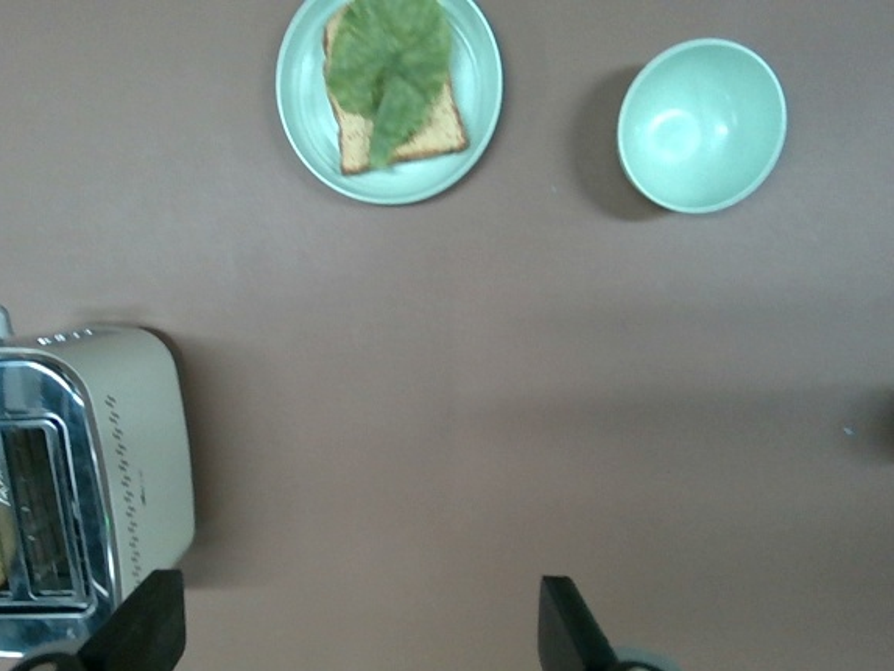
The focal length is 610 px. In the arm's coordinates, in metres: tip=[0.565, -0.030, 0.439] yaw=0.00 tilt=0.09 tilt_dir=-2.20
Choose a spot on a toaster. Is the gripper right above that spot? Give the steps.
Toaster: at (72, 413)
Where the gripper would land: (413, 371)
Error right in the image ~ -0.245 m
Error up in the image ~ -0.001 m
Image right, in the arm's axes = (cos(yaw), sin(yaw)) = (cos(0.00), sin(0.00)) = (1.000, 0.000)
Image up, in the arm's axes = (-sin(yaw), cos(yaw)) = (0.000, 1.000)
Move = error right * image right + error up * image up = -0.245 * (1.000, 0.000) + (-0.001) * (0.000, 1.000) = (-0.245, -0.001) m
New position = tip + move = (0.565, -0.030) + (-0.245, -0.001) = (0.320, -0.031) m
Length of the move = sqrt((-0.245)**2 + (-0.001)**2) = 0.245 m
Lined up (within 0.02 m)? 0.245 >= 0.02, so no
